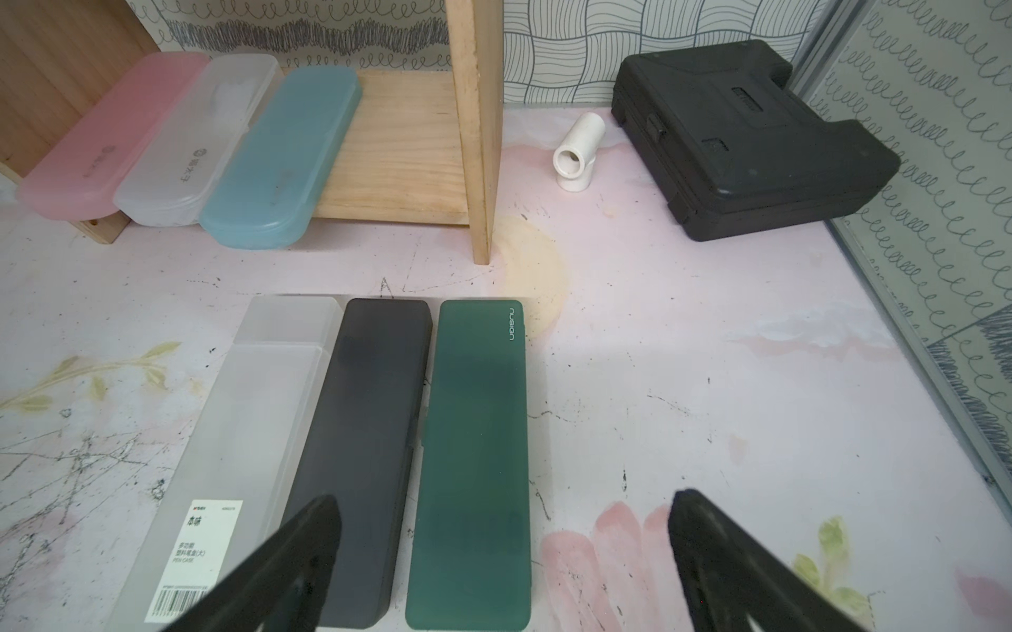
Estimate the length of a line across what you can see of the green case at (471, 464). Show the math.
Real size ≈ 6.8 cm
Endpoints: (422, 464), (527, 465)
Apparent size = √((527 - 422)² + (465 - 464)²) = 105 px
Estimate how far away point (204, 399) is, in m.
0.282
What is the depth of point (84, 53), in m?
0.329
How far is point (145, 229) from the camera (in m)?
0.370
